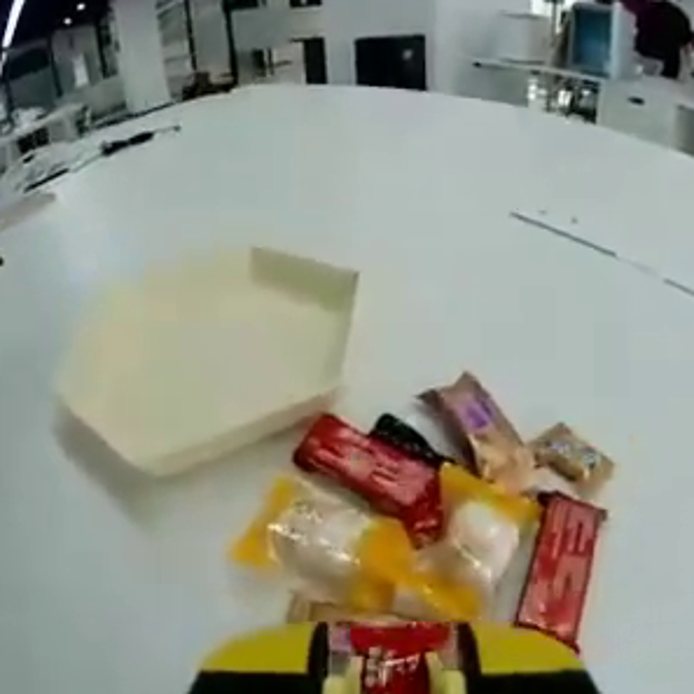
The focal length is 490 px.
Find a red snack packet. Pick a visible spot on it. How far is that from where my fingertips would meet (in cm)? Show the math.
Where the fingertips would meet: pixel (437, 610), depth ≈ 12.8 cm
Red snack packet: pixel (398, 484), depth ≈ 22.6 cm
Forward = object depth - fingertip depth = 22.6 - 12.8 = 9.8 cm
Right of the fingertips ≈ -1.0 cm
Down from the fingertips ≈ -2.0 cm
Total distance = √(forward² + right² + down²) = √(9.8² + (-1.0)² + (-2.0)²) = 10.1 cm
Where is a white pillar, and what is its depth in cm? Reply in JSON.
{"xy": [134, 57], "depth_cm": 424.3}
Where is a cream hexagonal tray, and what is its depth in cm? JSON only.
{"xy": [206, 356], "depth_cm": 31.6}
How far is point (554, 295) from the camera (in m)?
0.367
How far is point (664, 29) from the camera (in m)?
2.656
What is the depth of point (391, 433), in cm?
25.4
